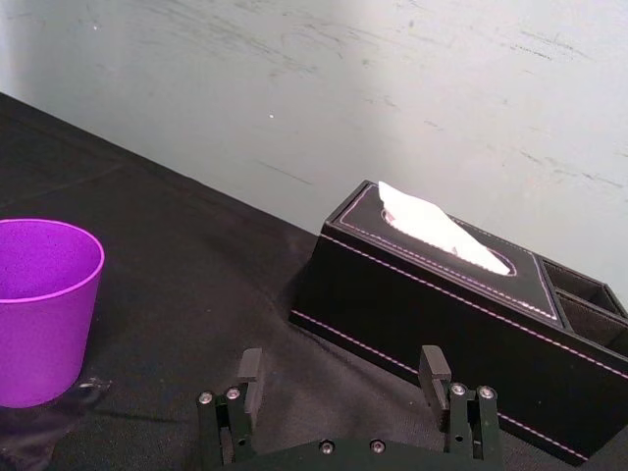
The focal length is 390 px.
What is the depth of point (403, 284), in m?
0.266
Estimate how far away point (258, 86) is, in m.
0.677
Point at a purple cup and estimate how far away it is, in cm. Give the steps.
Position in the image: (51, 260)
Opposite edges: (52, 221), (52, 398)
Apparent size = 398 − 221 = 177 px
Actual size ≈ 9.3 cm
Depth = focal length × actual size / apparent size = 390 × 9.3 / 177 = 20.5 cm
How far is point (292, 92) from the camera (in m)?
0.661
